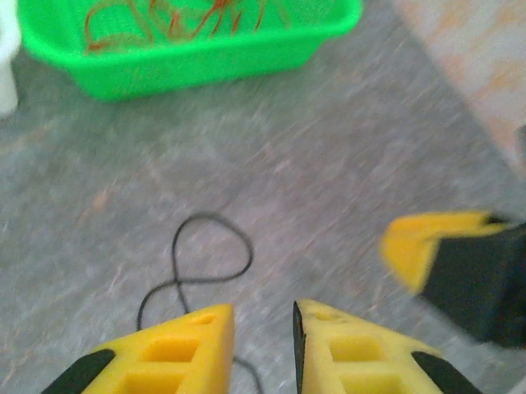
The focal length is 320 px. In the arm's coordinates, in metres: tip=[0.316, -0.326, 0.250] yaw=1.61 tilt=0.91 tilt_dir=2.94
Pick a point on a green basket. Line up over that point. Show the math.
Green basket: at (165, 66)
Where the gripper would land: (194, 335)
Error right in the image ≈ -0.055 m
Error up in the image ≈ 0.253 m
Image right, in the arm's axes = (cos(yaw), sin(yaw)) = (cos(1.61), sin(1.61)) = (-0.039, 0.999)
Image up, in the arm's axes = (-sin(yaw), cos(yaw)) = (-0.999, -0.039)
Move = error right × image right + error up × image up = -0.055 × (-0.039, 0.999) + 0.253 × (-0.999, -0.039) = (-0.251, -0.065) m
New position = tip + move = (0.316, -0.326) + (-0.251, -0.065) = (0.065, -0.391) m
Distance to move = √((-0.251)² + (-0.065)²) = 0.259 m
Already lined up (within 0.02 m)? 0.259 ≥ 0.02, so no
